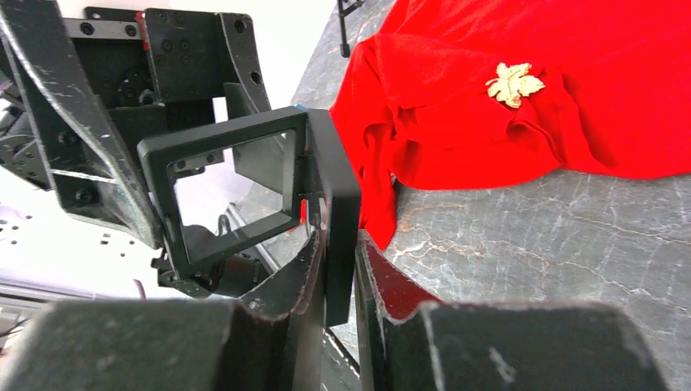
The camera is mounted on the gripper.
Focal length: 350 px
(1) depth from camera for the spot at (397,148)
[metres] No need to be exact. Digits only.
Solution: 0.36
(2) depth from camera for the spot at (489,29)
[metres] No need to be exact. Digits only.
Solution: 0.33
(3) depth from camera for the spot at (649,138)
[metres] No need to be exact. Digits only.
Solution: 0.20
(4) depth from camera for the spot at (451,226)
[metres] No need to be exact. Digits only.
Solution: 0.30
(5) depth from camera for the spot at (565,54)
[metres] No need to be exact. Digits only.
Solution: 0.27
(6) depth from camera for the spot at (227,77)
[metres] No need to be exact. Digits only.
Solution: 0.22
